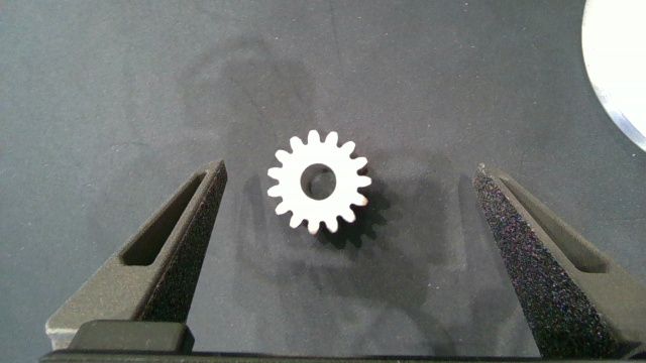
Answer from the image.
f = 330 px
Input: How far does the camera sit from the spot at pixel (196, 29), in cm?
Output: Somewhere near 16.6 cm.
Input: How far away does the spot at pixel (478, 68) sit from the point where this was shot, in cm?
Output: It's about 15.1 cm away.
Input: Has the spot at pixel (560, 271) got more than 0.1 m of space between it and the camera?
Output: No
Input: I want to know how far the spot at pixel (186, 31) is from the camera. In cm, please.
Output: Roughly 16.7 cm.
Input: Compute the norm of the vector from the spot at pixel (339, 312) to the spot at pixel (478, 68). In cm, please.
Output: Just about 13.0 cm.
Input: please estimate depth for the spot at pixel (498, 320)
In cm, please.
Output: About 14.4 cm.
